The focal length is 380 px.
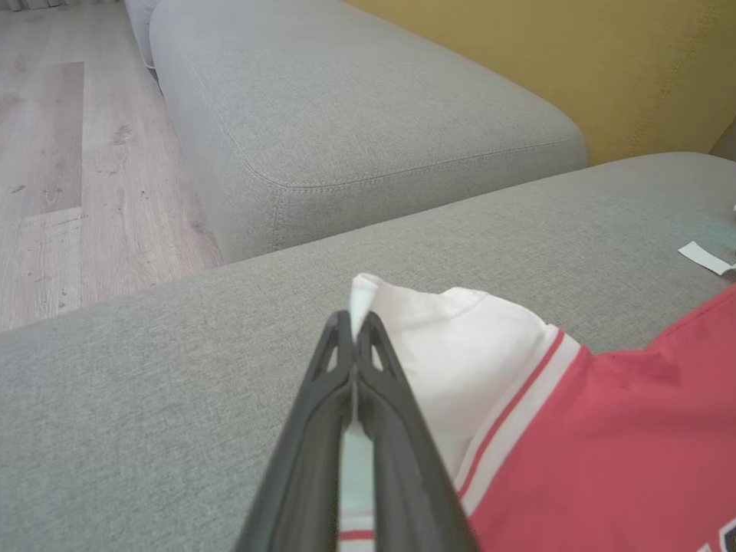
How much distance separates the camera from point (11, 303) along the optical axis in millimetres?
641

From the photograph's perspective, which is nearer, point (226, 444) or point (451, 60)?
point (226, 444)

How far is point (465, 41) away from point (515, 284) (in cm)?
78.6

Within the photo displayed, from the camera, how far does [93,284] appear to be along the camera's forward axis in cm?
69.7

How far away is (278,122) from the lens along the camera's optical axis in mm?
469

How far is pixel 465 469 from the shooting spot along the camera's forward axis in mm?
153

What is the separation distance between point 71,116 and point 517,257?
1.504 metres

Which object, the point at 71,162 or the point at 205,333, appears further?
the point at 71,162

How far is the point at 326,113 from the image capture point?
481mm

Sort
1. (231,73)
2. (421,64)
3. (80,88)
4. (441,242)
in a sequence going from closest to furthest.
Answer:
(441,242) → (231,73) → (421,64) → (80,88)

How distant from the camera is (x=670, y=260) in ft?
0.945

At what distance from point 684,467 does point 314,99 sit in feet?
1.688

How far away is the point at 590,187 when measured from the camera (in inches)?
15.51

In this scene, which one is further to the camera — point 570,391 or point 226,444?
point 570,391

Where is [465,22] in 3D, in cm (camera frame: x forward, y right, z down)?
(82.6, 20.9, -54.6)

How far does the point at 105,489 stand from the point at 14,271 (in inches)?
32.20

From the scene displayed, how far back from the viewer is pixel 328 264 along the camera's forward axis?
26.7cm

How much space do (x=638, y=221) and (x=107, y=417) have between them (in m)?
0.411

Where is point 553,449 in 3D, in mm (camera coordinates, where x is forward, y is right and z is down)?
(167, 83, 78)

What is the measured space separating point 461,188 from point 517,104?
21.1 centimetres

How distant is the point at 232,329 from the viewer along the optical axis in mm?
213

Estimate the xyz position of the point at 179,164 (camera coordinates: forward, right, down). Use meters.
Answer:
(1.030, -0.527, -0.311)

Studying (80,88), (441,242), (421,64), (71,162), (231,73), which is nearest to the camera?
(441,242)
